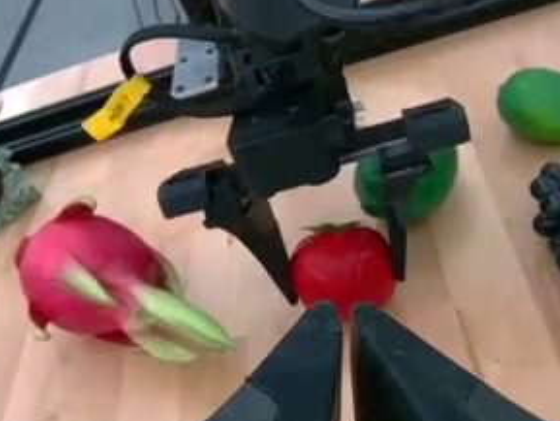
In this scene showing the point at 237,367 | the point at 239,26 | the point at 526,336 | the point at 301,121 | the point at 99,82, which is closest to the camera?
the point at 239,26

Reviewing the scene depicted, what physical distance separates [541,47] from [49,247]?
1.414ft

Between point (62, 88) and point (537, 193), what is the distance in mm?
575

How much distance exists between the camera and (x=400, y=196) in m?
0.356

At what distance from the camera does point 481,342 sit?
1.213 ft

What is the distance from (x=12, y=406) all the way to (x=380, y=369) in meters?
0.442

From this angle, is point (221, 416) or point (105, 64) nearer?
point (221, 416)

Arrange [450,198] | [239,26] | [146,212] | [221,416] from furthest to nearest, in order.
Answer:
1. [146,212]
2. [450,198]
3. [239,26]
4. [221,416]

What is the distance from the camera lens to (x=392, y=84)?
572 millimetres

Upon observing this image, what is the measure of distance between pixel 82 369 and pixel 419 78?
0.373 meters

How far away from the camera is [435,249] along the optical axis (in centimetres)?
42.8

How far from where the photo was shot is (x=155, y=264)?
435mm

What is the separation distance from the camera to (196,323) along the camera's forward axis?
39.0 cm

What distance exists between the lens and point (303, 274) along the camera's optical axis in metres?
0.379

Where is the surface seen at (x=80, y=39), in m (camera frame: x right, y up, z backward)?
(-0.930, 0.792, -2.950)

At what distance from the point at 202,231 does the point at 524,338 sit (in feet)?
0.865

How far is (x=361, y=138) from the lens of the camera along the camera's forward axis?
0.358m

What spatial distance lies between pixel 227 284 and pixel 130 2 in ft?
9.401

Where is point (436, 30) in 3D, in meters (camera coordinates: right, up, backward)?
(0.148, 0.170, -0.595)

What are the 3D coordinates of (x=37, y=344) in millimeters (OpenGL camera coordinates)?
(-190, -105, -489)

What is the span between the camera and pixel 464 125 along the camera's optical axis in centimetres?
33.0

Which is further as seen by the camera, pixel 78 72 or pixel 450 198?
pixel 78 72

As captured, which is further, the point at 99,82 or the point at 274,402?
the point at 99,82
